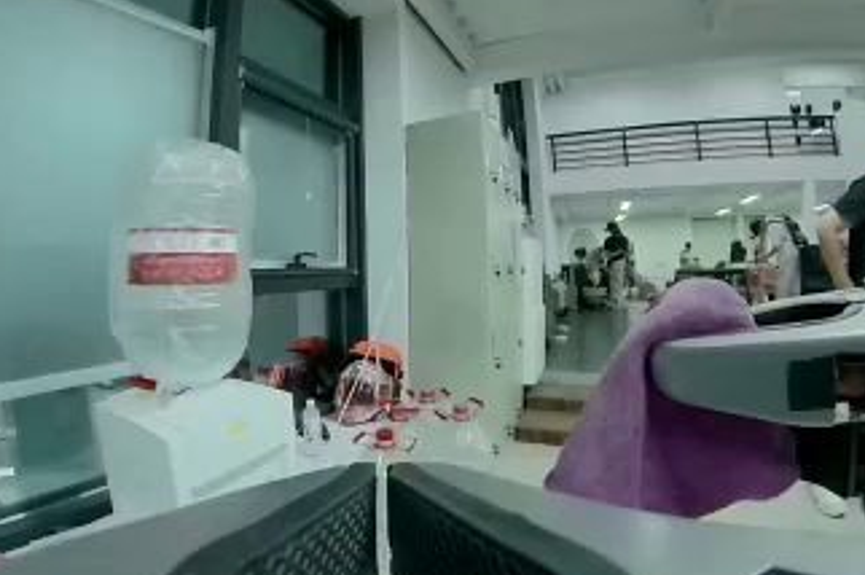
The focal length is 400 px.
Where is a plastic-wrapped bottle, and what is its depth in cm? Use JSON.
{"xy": [184, 251], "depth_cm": 64.5}
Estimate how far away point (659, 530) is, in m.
0.06
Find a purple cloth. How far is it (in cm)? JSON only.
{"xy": [643, 450], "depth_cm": 14.5}
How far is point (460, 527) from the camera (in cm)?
7.6
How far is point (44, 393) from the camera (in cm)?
98.0
